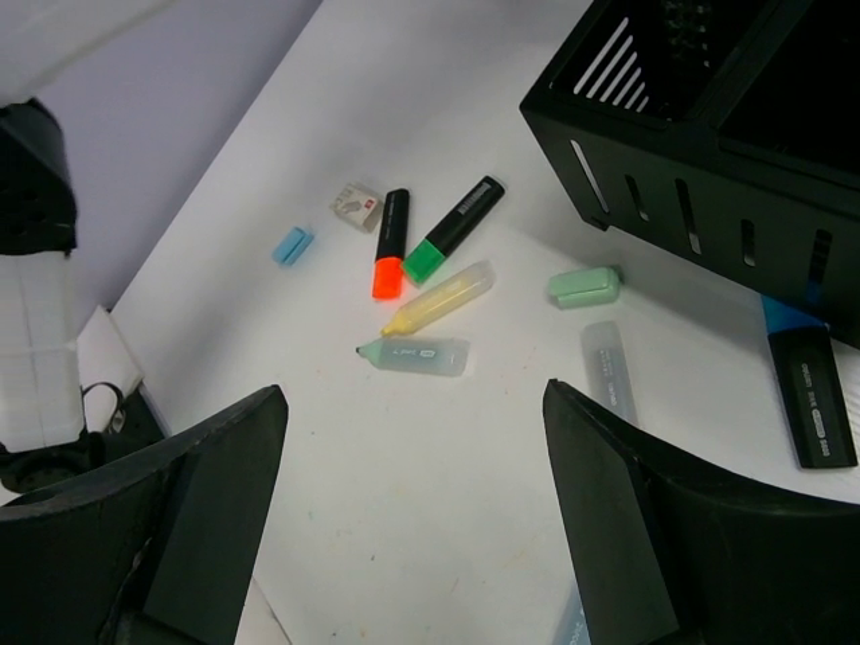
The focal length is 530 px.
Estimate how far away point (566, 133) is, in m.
0.274
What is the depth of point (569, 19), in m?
0.459
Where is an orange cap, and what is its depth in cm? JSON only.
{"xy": [390, 268], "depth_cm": 45.2}
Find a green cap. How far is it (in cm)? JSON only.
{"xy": [425, 258], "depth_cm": 43.2}
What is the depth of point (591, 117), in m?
0.257
